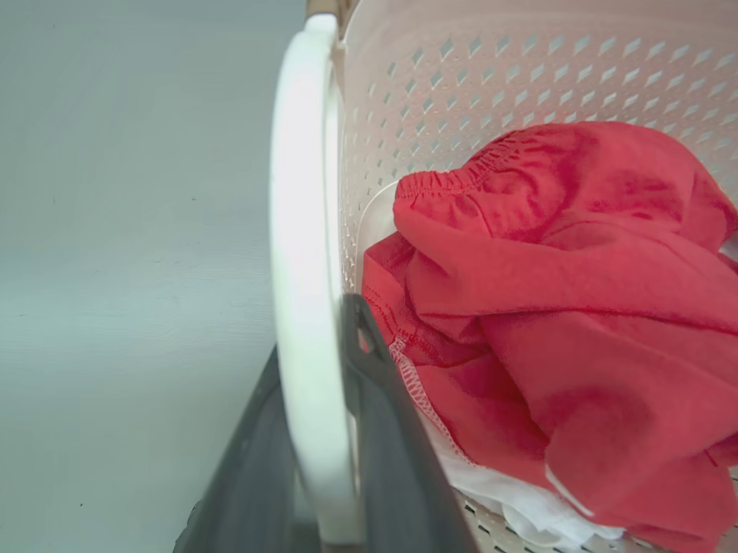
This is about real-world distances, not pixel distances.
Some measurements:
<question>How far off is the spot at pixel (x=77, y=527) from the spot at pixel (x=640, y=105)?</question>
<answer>Close to 44.9 centimetres.</answer>
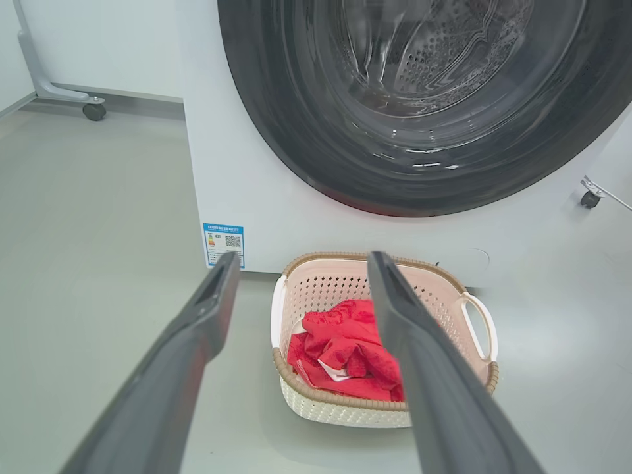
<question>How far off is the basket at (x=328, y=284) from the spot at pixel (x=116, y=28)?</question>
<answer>Close to 110.8 centimetres.</answer>
